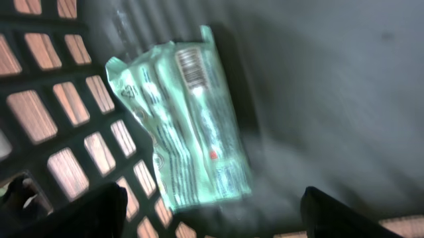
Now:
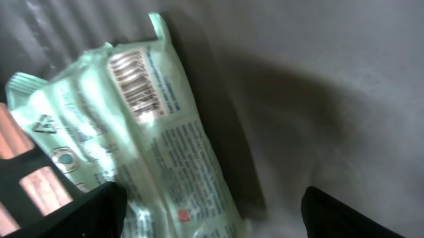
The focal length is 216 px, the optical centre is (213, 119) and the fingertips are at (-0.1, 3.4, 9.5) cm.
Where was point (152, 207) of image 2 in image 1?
[192, 149]
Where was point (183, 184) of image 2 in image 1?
[215, 134]
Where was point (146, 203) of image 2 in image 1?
[188, 146]
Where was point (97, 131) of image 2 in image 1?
[162, 97]
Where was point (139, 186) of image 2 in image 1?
[185, 134]
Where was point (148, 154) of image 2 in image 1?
[195, 113]
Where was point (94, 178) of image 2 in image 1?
[156, 128]
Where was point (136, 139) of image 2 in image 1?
[187, 103]
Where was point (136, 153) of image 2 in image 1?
[187, 112]
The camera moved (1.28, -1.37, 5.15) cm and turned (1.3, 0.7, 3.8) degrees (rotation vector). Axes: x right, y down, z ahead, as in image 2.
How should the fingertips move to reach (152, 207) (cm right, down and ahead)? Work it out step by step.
Match in image 1: (192, 149)
Lens distortion: small
Without the rotation = (192, 149) rotated by (-1.3, -0.7, -3.8) degrees = (191, 155)
Parallax in y = 155 - 207 = -52 px
Pixels from centre = 155 - 119 = 36 px
Depth = (focal length * move down - pixels from centre * move ahead) / parallax = (216 * (-1.37) - 36 * 5.15) / (-52) = (-295.92 - 185.4) / (-52) = -481.32 / (-52) = 9.3 cm
Right of the camera = (x - centre x) * depth / focal length = (152 - 213) * 9.3 / 216 = -2.6 cm
Down from the camera = (y - centre y) * depth / focal length = (207 - 119) * 9.3 / 216 = 3.8 cm
From the fingertips = (right, down, depth) - fingertips = (-2.6, 3.8, 9.3) - (-0.1, 3.4, 9.5) = (-2.5, 0.4, -0.2) cm
Would the fingertips close on that exact spot? maybe
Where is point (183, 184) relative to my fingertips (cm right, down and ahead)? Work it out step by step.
Match in image 1: (215, 134)
Lens distortion: small
Without the rotation = (215, 134) rotated by (-1.3, -0.7, -3.8) degrees = (214, 139)
Parallax in y = 139 - 184 = -45 px
Pixels from centre = 139 - 119 = 20 px
Depth = (focal length * move down - pixels from centre * move ahead) / parallax = (216 * (-1.37) - 20 * 5.15) / (-45) = (-295.92 - 103) / (-45) = -398.92 / (-45) = 8.9 cm
Right of the camera = (x - centre x) * depth / focal length = (183 - 213) * 8.9 / 216 = -1.2 cm
Down from the camera = (y - centre y) * depth / focal length = (184 - 119) * 8.9 / 216 = 2.7 cm
From the fingertips = (right, down, depth) - fingertips = (-1.2, 2.7, 8.9) - (-0.1, 3.4, 9.5) = (-1.1, -0.7, -0.6) cm
Would the fingertips close on that exact spot? yes
